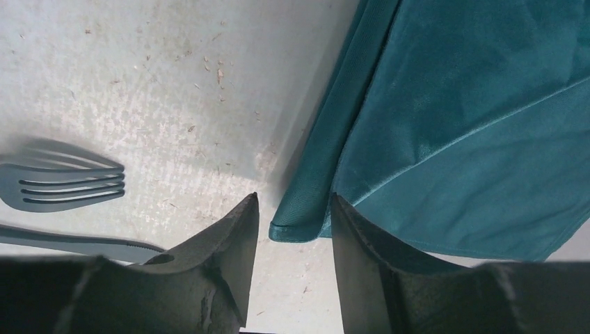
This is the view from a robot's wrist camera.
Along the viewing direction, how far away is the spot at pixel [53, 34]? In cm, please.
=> About 11.3 cm.
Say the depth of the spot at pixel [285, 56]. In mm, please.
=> About 133 mm.
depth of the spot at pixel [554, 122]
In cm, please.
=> About 17.6 cm.
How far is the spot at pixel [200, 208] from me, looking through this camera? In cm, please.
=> About 16.7 cm.
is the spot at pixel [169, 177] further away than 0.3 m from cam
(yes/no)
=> No.
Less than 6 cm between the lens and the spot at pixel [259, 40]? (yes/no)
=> No.
